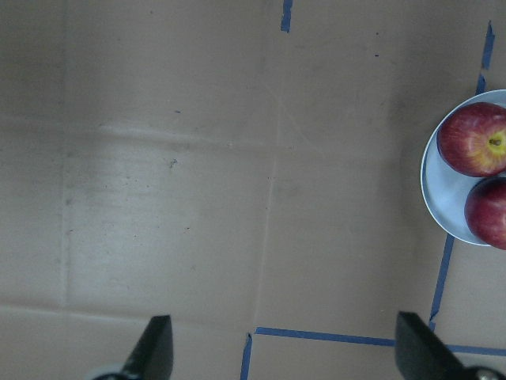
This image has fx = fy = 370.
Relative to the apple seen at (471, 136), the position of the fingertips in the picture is lower.
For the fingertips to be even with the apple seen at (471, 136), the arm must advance 23 centimetres.
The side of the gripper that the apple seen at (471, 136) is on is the right.
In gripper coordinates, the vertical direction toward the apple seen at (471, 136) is up.
